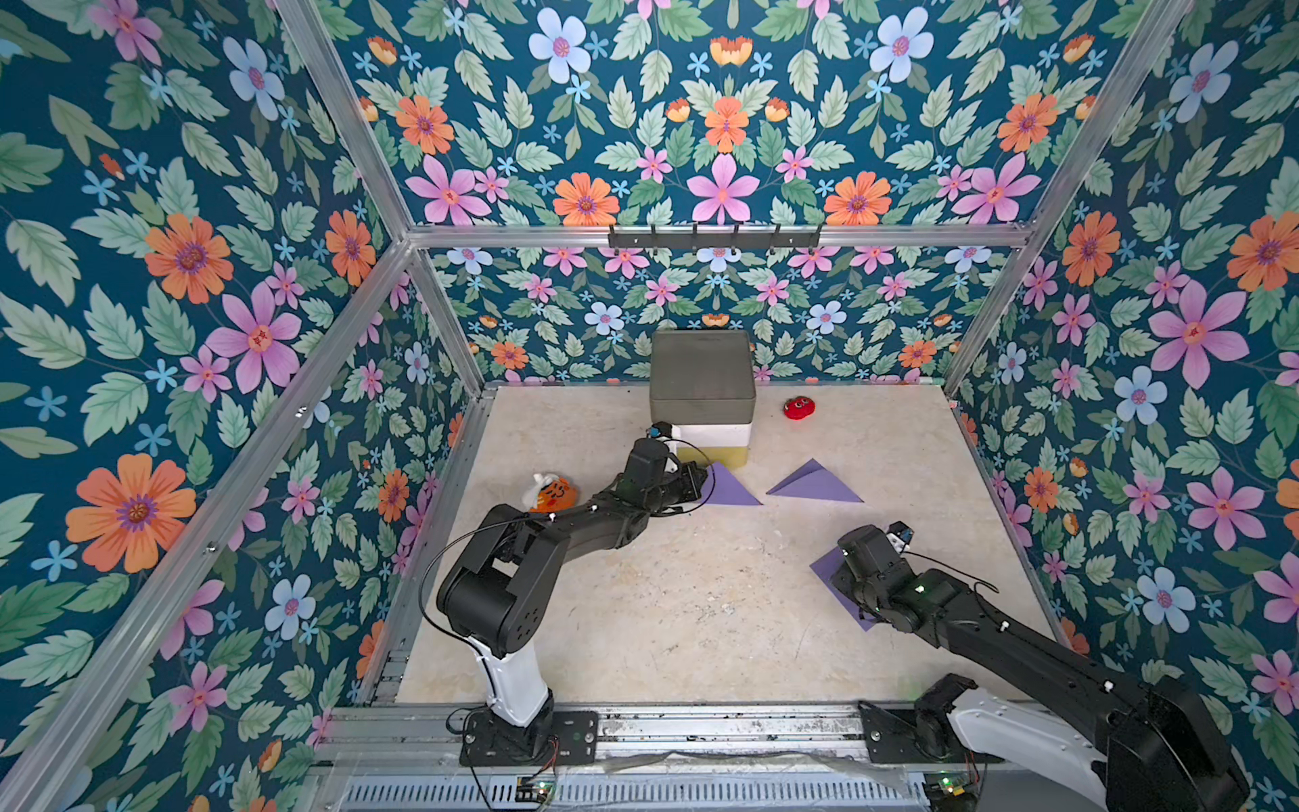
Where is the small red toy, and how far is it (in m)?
(801, 407), 1.141 m
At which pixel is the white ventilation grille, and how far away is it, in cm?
(838, 794), 71.2 cm
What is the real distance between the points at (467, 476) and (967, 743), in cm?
98.1
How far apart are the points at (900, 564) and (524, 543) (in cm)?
48.0
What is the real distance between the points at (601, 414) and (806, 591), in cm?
60.2
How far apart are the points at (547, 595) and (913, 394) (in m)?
1.04
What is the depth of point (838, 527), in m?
0.99
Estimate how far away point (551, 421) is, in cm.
116.2
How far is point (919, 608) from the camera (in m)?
0.59
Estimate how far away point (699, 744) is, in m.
0.75
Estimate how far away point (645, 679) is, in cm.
81.3
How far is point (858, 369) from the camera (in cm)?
123.9
